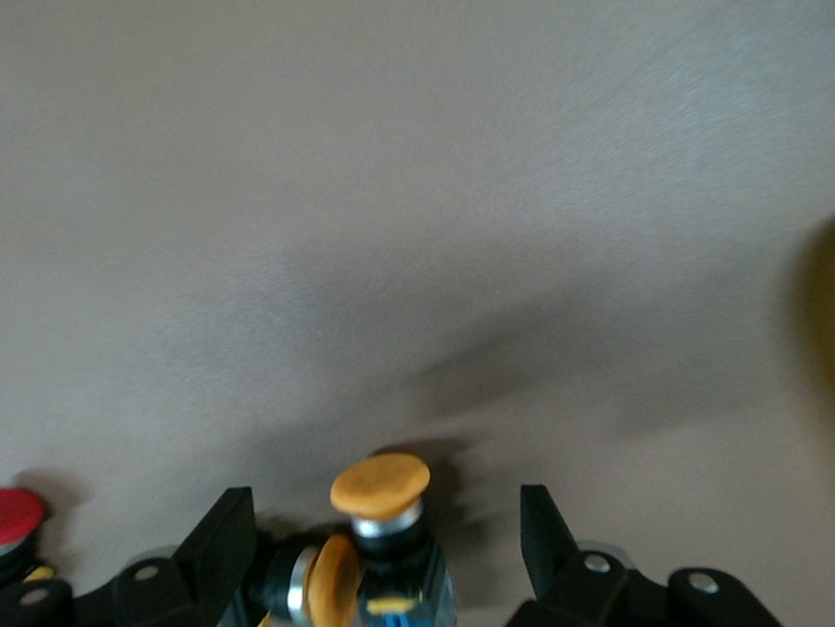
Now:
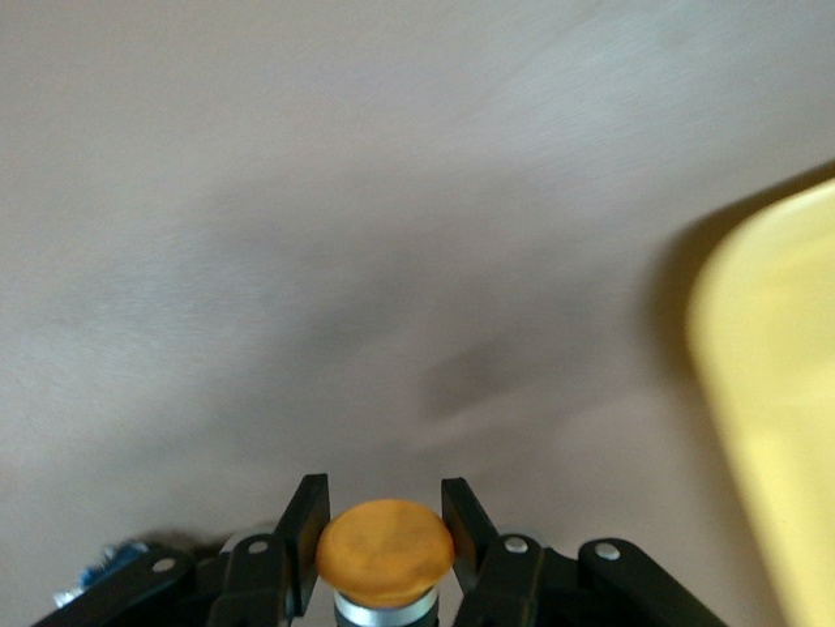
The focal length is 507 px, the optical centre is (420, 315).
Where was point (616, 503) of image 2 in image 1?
[741, 509]
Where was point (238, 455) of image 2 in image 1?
[344, 436]
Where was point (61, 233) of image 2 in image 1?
[202, 212]
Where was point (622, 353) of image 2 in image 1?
[753, 344]
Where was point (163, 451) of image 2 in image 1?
[272, 428]
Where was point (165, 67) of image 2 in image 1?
[314, 59]
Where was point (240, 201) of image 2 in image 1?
[372, 183]
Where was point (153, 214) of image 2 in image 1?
[288, 195]
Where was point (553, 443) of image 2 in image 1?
[674, 438]
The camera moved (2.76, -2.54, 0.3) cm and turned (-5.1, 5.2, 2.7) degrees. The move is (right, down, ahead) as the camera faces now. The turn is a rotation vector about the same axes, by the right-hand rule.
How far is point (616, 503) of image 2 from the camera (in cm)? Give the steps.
In image 1: (741, 509)
Lens distortion: small
Corrected for the turn = (741, 509) rotated by (5.1, -5.2, -2.7) degrees = (679, 438)
Parallax in y = 438 − 503 = -65 px
Pixels from centre = 438 − 315 = 123 px
Depth = (focal length × move down − pixels from centre × move ahead) ÷ parallax = (507 × (-2.54) − 123 × 0.3) ÷ (-65) = (-1287.78 − 36.9) ÷ (-65) = -1324.68 ÷ (-65) = 20.4 cm
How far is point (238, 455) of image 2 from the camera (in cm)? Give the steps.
In image 1: (344, 436)
Lens distortion: small
Corrected for the turn = (344, 436) rotated by (5.1, -5.2, -2.7) degrees = (303, 395)
Parallax in x = 303 − 238 = 65 px
Pixels from centre = 303 − 420 = -117 px
Depth = (focal length × move right − pixels from centre × move ahead) ÷ parallax = (507 × 2.76 − (-117) × 0.3) ÷ 65 = (1399.32 − (-35.1)) ÷ 65 = 1434.42 ÷ 65 = 22.1 cm
